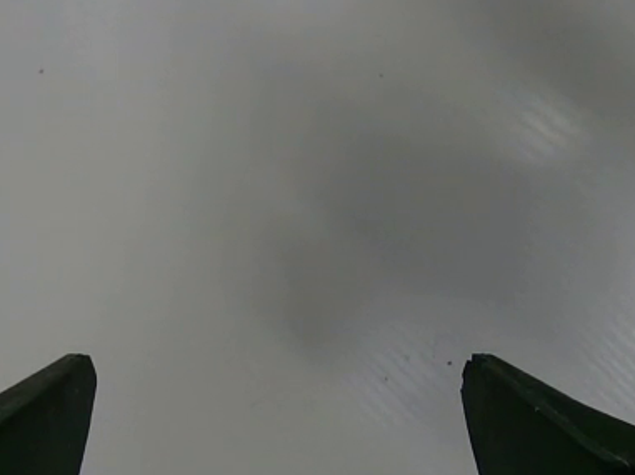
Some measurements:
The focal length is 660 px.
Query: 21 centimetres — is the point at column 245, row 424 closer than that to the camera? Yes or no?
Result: no
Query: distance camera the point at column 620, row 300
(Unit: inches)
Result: 8.6 inches
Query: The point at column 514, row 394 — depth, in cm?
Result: 11.8 centimetres
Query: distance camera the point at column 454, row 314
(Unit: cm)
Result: 24.2 centimetres
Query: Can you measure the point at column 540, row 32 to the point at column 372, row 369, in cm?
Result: 13.4 centimetres
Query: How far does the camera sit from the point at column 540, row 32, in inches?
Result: 8.5 inches
